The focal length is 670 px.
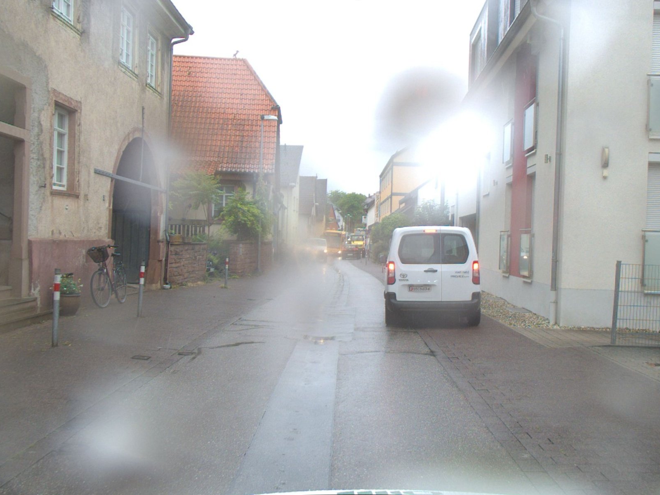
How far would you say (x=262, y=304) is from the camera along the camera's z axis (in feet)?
51.3

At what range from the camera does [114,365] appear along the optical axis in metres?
7.70

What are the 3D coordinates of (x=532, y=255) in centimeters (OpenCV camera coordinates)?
(458, 17, 1489)

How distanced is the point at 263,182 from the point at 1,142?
17.1m

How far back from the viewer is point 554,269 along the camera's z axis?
529 inches

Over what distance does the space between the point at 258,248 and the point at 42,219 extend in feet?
55.5

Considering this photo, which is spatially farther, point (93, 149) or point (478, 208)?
point (478, 208)

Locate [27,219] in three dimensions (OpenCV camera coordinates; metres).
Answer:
(-4.83, -0.43, 10.83)

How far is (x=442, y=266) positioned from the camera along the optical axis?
11.8 metres

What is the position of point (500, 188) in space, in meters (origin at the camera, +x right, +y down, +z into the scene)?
(5.05, -1.67, 19.47)

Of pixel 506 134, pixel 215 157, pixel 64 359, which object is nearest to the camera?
pixel 64 359

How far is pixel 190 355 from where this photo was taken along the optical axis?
28.2 ft

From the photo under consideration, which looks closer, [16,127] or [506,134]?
[16,127]

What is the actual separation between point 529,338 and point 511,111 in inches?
373

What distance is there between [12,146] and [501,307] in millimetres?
11110

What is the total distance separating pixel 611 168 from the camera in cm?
1265

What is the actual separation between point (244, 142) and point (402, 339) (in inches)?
807

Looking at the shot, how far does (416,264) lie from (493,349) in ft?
9.08

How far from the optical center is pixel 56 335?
27.9ft

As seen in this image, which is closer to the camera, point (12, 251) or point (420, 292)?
point (12, 251)

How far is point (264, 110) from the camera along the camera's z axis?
31.6 meters

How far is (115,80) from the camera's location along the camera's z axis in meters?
14.7

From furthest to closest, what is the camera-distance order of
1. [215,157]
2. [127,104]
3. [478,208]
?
[215,157]
[478,208]
[127,104]
